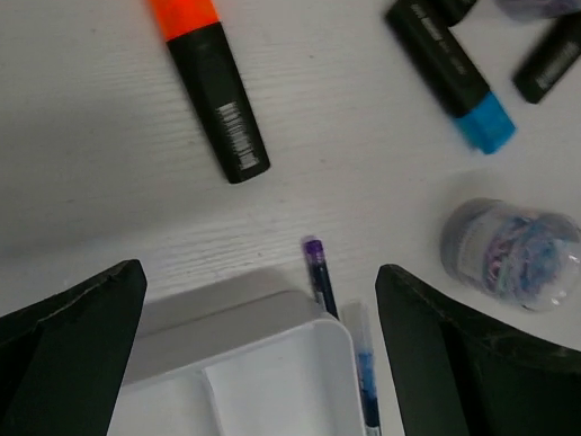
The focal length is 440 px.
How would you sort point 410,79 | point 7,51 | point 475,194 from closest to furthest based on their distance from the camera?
point 7,51
point 410,79
point 475,194

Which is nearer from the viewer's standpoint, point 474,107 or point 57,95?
point 57,95

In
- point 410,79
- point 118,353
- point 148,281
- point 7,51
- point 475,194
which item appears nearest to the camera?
point 118,353

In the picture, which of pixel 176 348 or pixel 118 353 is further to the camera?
pixel 176 348

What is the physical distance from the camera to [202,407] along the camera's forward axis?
0.244m

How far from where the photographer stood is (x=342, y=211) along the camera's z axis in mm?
256

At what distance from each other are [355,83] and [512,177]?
0.430 feet

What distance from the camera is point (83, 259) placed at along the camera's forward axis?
0.695ft

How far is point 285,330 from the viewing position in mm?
210

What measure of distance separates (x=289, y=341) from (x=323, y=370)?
0.089ft

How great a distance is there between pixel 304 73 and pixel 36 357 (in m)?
0.190

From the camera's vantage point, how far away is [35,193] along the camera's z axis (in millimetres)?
199

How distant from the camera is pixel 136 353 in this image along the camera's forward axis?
210 mm

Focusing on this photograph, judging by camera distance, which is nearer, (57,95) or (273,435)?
(57,95)

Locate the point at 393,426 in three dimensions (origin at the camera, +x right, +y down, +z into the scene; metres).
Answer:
(0.071, 0.143, 0.303)

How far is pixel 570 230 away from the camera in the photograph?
250mm

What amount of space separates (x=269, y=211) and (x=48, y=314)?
0.155 meters

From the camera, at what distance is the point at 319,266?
0.251 meters

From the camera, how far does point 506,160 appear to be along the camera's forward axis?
0.290 meters

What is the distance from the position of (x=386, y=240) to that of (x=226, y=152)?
11.5 centimetres

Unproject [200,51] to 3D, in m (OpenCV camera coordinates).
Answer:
(-0.040, -0.075, 0.198)

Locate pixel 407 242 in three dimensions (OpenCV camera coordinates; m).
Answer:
(0.072, 0.015, 0.276)

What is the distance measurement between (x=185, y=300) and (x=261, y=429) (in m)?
0.096
